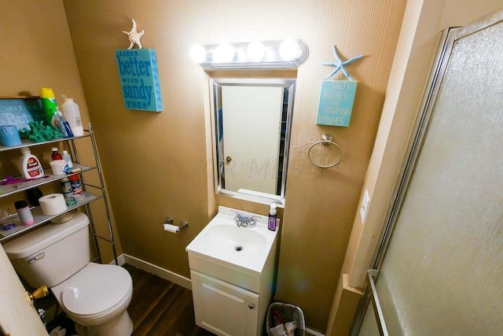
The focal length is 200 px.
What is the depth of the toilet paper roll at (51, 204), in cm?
126.0
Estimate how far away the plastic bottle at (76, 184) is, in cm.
146.7
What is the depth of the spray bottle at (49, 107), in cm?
124.1
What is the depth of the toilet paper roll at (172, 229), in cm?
155.2
